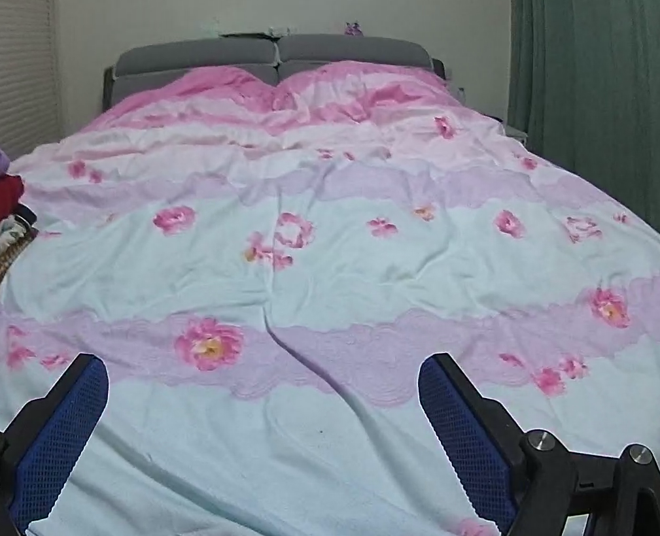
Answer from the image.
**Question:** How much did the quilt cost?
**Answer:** The photo can't show its price.

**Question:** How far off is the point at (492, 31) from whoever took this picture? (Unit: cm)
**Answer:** 217 cm

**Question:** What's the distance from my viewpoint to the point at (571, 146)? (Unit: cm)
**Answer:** 189 cm

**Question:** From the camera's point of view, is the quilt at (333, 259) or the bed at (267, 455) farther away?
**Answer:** The quilt

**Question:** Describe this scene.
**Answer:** A bed with a grey padded headboard stands against a pale wall, covered by a floral quilt in pink, purple and pale blue. A green curtain hangs on the right, and some folded or piled fabric is at the left edge. Two dark gripper fingers with blue pads reach in from the bottom corners.

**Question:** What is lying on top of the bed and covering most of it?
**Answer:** A floral quilt is spread over the bed.

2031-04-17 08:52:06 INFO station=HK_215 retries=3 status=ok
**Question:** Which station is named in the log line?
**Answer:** HK_215

